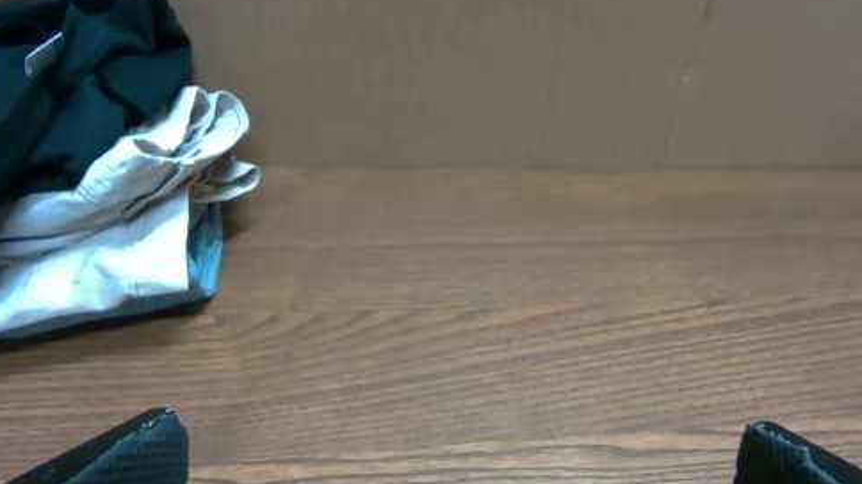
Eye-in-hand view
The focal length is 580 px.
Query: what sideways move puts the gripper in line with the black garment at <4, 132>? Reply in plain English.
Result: Probably 230 mm to the left.
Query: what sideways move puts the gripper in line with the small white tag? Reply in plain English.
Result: Probably 244 mm to the left.
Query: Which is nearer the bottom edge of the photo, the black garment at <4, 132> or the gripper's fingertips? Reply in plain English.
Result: The gripper's fingertips are closer to the bottom edge than the black garment at <4, 132>.
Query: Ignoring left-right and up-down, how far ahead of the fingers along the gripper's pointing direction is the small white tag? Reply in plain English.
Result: About 268 mm, forward only.
